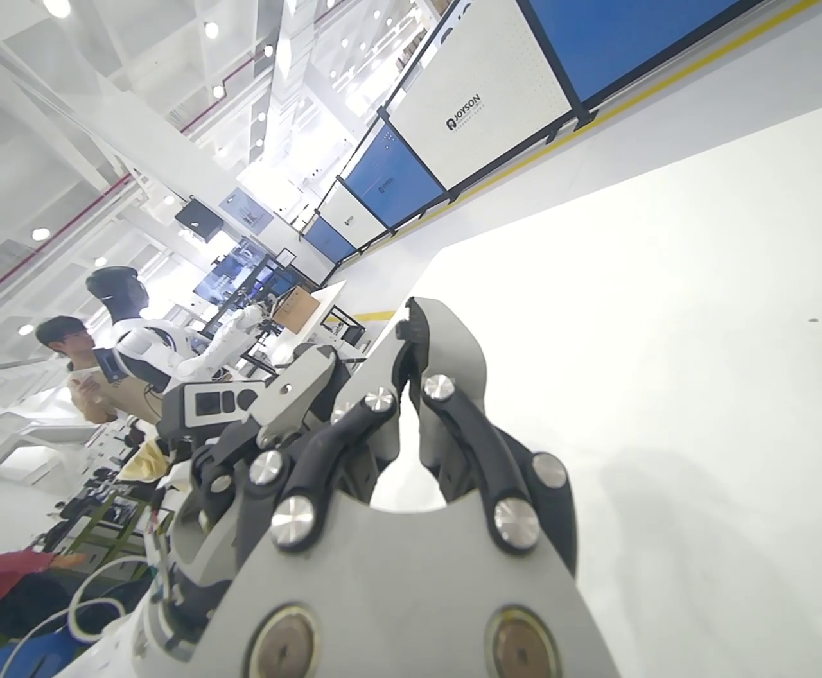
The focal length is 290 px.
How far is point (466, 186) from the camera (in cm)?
283.0
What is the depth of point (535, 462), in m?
0.075
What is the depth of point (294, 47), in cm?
402.6
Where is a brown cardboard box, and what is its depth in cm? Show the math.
Location: (298, 307)
Edges: (284, 326), (308, 293)
Apparent size = sqrt((308 - 284)^2 + (326 - 293)^2) = 41 px
Actual size: about 24.0 cm
Depth = focal length * actual size / apparent size = 290 * 24.0 / 41 = 169.8 cm
